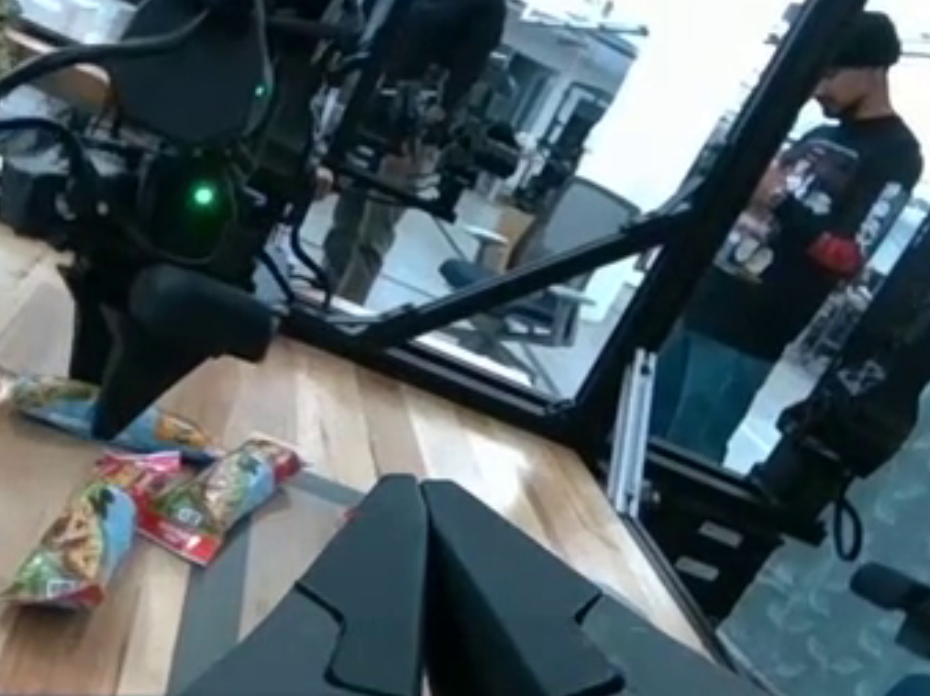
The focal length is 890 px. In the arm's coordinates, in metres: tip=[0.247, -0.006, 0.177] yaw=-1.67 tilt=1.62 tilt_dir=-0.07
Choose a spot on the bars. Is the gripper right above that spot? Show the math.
Bars: pixel (138, 488)
Going straight down, the gripper lands: below the picture
Offset right in the picture ≈ -0.053 m
Offset up in the picture ≈ 0.285 m
Picture right, in the arm's axes = (cos(yaw), sin(yaw)) = (cos(-1.67), sin(-1.67)) = (-0.099, -0.995)
Picture up, in the arm's axes = (-sin(yaw), cos(yaw)) = (0.995, -0.099)
Move = offset right × picture right + offset up × picture up = -0.053 × (-0.099, -0.995) + 0.285 × (0.995, -0.099) = (0.289, 0.025) m
New position = tip + move = (0.247, -0.006) + (0.289, 0.025) = (0.536, 0.019) m
Length of the move = √(0.289² + 0.025²) = 0.290 m
Lined up (within 0.02 m)? 0.290 ≥ 0.02, so no
